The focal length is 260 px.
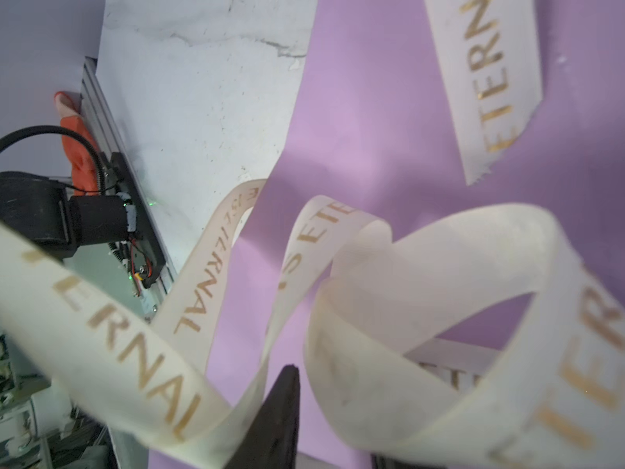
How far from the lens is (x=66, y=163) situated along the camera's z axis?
0.62m

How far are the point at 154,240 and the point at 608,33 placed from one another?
421mm

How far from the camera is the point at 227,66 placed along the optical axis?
229 millimetres

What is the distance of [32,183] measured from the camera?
305mm

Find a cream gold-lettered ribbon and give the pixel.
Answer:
[445, 243]

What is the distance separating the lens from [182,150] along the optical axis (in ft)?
0.97

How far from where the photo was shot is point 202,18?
246 mm

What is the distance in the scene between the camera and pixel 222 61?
0.764 feet

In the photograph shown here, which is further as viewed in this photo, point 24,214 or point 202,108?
point 24,214

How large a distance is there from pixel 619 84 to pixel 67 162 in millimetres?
846

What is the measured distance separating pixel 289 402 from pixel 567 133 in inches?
4.81

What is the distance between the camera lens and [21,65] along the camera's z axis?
0.46 meters

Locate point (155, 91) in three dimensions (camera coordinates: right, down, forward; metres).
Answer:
(-0.187, -0.161, 0.325)

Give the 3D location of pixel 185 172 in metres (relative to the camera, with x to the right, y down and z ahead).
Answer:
(-0.138, -0.064, 0.297)

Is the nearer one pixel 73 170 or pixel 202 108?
pixel 202 108

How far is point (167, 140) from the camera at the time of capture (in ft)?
1.04

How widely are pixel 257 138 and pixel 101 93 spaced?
41.6cm

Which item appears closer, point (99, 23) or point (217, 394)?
point (217, 394)
